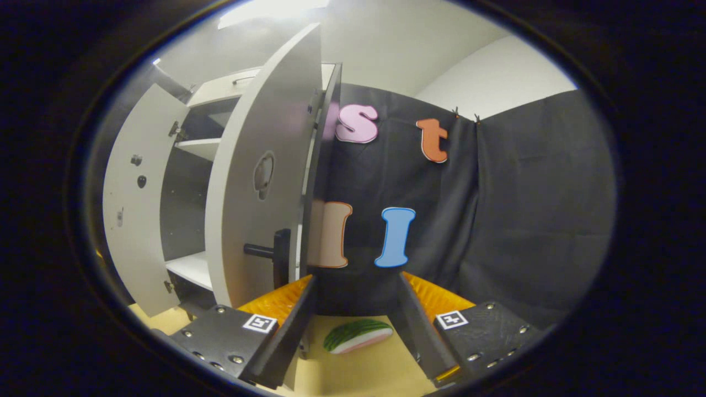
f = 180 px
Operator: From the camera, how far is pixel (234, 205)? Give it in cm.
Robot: 11 cm
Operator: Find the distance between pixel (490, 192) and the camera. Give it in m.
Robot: 0.75 m
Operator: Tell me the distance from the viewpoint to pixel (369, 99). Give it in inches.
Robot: 30 in
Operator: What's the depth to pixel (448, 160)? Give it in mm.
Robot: 819 mm
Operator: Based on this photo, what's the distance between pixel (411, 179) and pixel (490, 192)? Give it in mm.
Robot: 471 mm
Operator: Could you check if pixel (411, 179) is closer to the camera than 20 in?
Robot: no
